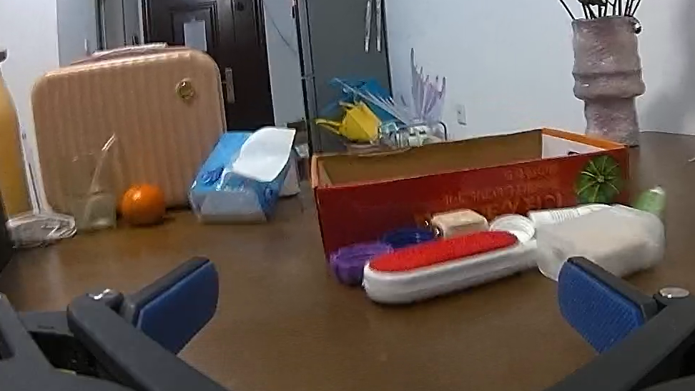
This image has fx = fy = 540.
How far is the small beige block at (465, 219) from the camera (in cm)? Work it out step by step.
Actual size ≈ 4.9 cm
Endpoints: (432, 227), (484, 216)
Apparent size = √((484 - 432)² + (227 - 216)²) = 53 px
Depth = focal length · actual size / apparent size = 540 · 4.9 / 53 = 49.9 cm
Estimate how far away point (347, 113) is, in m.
3.12
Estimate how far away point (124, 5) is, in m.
4.13
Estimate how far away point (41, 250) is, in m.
0.56
